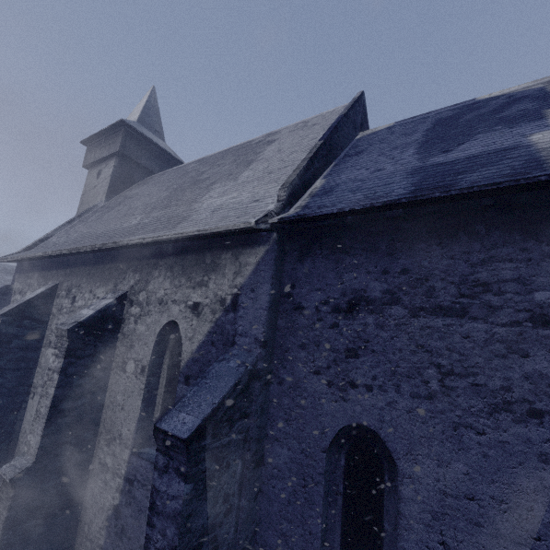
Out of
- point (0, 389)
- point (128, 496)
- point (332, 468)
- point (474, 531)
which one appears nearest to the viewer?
point (474, 531)

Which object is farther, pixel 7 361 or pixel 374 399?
pixel 7 361

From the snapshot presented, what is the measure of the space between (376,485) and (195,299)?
4.31 m

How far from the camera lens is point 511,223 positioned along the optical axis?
3633 mm

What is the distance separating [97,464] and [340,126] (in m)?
10.2

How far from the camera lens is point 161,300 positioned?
6618 millimetres

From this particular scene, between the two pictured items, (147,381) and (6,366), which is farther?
(6,366)

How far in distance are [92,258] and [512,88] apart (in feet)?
40.0

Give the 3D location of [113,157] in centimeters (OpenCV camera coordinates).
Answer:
(-865, -633, 1601)

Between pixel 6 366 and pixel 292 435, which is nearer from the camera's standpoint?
pixel 292 435

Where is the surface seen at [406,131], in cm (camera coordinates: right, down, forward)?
(337, -367, 753)

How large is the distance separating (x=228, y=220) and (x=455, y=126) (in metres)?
5.28

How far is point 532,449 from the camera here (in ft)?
10.1

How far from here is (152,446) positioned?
622cm

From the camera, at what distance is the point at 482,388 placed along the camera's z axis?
135 inches

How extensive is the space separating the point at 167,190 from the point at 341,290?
9068 millimetres

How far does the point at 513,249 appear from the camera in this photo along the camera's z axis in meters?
3.56

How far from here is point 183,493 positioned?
357cm

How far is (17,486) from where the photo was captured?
5.58m

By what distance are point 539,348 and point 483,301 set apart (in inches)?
28.2

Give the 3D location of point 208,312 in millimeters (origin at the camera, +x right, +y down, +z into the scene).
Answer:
(-1279, 730, 5711)

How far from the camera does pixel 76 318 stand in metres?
6.81

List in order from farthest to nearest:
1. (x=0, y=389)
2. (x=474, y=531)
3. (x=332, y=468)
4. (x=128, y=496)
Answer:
(x=0, y=389) → (x=128, y=496) → (x=332, y=468) → (x=474, y=531)
